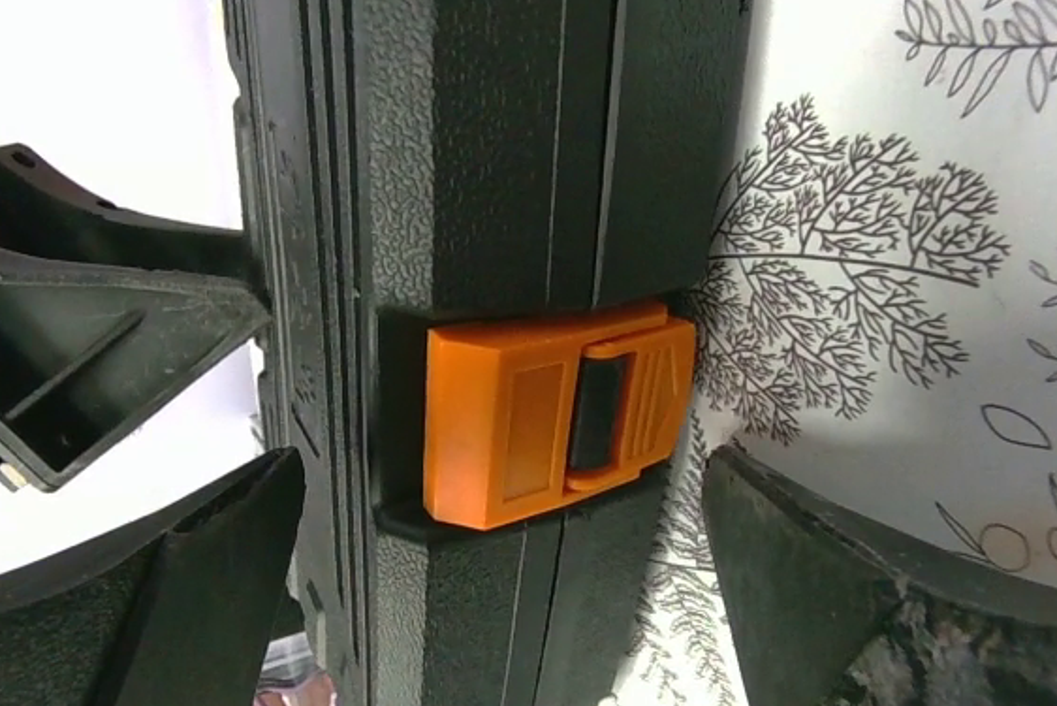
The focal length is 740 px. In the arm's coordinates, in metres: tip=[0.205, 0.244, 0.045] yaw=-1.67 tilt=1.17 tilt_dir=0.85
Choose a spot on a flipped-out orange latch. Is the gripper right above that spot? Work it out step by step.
Flipped-out orange latch: at (550, 411)
Where the gripper would land: (501, 465)
Gap right in the picture ≈ 0.019 m
Gap up in the picture ≈ 0.018 m
Picture right, in the arm's axes = (cos(yaw), sin(yaw)) = (cos(-1.67), sin(-1.67)) = (-0.099, -0.995)
Picture up, in the arm's axes = (-sin(yaw), cos(yaw)) = (0.995, -0.099)
Move = gap right × picture right + gap up × picture up = 0.019 × (-0.099, -0.995) + 0.018 × (0.995, -0.099) = (0.016, -0.021) m
Goal = tip + move = (0.205, 0.244) + (0.016, -0.021) = (0.221, 0.223) m
Distance to move = √(0.016² + (-0.021)²) = 0.026 m
Lined up (within 0.02 m)? 0.026 ≥ 0.02, so no
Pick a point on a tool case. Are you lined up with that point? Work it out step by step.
Tool case: at (488, 100)
Where the gripper would land: (501, 465)
Gap right in the picture ≈ 0.020 m
Gap up in the picture ≈ 0.068 m
Picture right, in the arm's axes = (cos(yaw), sin(yaw)) = (cos(-1.67), sin(-1.67)) = (-0.099, -0.995)
Picture up, in the arm's axes = (-sin(yaw), cos(yaw)) = (0.995, -0.099)
Move = gap right × picture right + gap up × picture up = 0.020 × (-0.099, -0.995) + 0.068 × (0.995, -0.099) = (0.066, -0.027) m
Goal = tip + move = (0.205, 0.244) + (0.066, -0.027) = (0.271, 0.217) m
Distance to move = √(0.066² + (-0.027)²) = 0.071 m
Lined up (within 0.02 m)? 0.071 ≥ 0.02, so no
